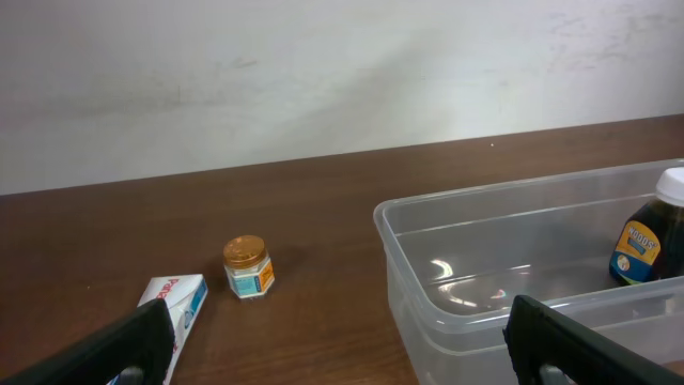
Operator: Which vertical edge of the picture, left or right, is nearest to the box at (x=493, y=242)?
Robot: Right
Operator: If the bottle at (x=647, y=260) slid into the jar at (x=248, y=265), which way would the jar at (x=248, y=265) get knocked from the camera's view, right or left?
Robot: Left
Operator: If this photo were rotated 90 degrees counterclockwise, would the bottle at (x=647, y=260) end up above or below the jar at (x=248, y=265)?
Robot: Above
